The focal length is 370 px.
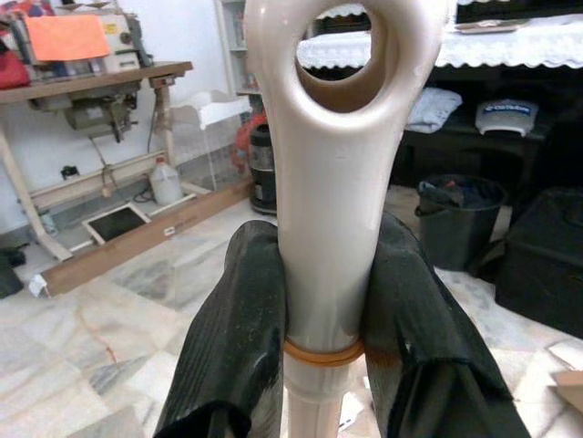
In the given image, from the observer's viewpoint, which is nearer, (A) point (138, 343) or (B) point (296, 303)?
(B) point (296, 303)

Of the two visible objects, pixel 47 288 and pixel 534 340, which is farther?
pixel 47 288

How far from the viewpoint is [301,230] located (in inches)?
2.76

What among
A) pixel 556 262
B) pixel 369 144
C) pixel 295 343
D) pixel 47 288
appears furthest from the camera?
pixel 47 288

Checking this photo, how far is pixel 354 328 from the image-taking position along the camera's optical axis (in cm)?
8.6

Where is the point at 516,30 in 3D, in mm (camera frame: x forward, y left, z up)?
(1149, -685, 575)

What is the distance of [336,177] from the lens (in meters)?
0.064

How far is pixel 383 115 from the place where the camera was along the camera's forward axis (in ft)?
0.199

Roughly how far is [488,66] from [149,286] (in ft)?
4.576

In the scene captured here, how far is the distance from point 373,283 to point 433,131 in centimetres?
134.7

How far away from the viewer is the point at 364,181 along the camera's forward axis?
0.214ft

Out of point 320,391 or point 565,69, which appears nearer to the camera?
point 320,391

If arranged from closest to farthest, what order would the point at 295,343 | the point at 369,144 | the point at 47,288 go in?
1. the point at 369,144
2. the point at 295,343
3. the point at 47,288

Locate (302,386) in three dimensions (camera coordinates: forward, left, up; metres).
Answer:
(0.100, -0.002, -0.046)

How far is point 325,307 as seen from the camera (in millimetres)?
79

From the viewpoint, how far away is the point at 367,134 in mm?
60

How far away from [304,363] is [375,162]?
5.2cm

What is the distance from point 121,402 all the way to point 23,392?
0.293 meters

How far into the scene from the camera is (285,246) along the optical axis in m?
0.074

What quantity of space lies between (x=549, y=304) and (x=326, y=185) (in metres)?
1.187

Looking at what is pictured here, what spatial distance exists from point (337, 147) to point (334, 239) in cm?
1.8

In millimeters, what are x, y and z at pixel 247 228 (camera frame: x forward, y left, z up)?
(89, 11, -3)

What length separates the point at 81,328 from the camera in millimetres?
1189
